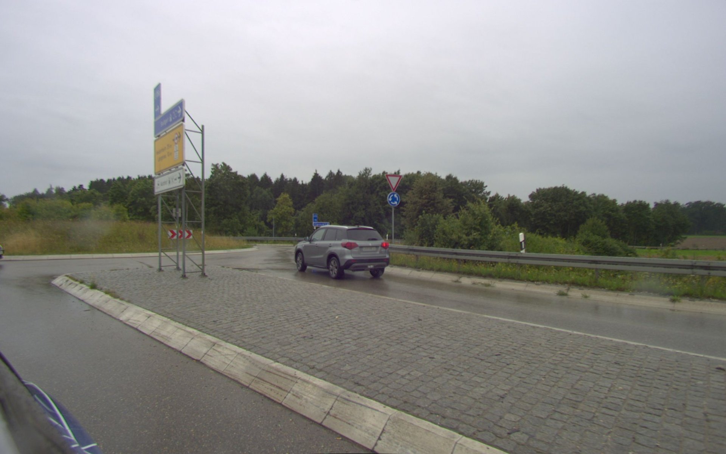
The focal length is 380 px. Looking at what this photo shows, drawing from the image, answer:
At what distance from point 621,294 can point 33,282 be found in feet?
46.0

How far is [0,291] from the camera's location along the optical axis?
27.3 feet

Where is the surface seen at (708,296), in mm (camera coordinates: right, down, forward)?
(7042, 1383, 7573)

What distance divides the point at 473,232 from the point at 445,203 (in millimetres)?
12282

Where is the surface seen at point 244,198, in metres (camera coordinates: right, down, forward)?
(-17.58, -4.10, 58.61)

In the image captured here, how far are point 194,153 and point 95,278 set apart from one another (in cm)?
363

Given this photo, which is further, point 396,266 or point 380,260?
point 396,266

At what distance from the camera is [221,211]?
54.9 m

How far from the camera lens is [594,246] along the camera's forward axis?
51.0 metres

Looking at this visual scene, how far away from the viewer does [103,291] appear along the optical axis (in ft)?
24.4

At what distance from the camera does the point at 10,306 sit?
22.1ft

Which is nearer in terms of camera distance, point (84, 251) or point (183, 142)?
point (183, 142)

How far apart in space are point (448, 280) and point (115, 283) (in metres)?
8.71

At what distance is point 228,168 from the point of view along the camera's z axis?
56896mm

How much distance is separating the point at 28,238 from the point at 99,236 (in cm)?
311

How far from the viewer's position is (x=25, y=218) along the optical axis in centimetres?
2338

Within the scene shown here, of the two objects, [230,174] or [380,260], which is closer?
[380,260]

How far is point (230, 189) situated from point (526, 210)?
5761cm

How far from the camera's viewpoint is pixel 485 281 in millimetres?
10636

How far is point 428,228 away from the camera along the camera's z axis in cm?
2324

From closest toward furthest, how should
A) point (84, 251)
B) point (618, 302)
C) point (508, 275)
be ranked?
point (618, 302)
point (508, 275)
point (84, 251)

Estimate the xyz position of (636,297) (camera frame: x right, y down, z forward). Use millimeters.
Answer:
(5958, 1498, 8064)

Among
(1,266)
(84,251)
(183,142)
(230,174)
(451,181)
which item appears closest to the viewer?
(183,142)
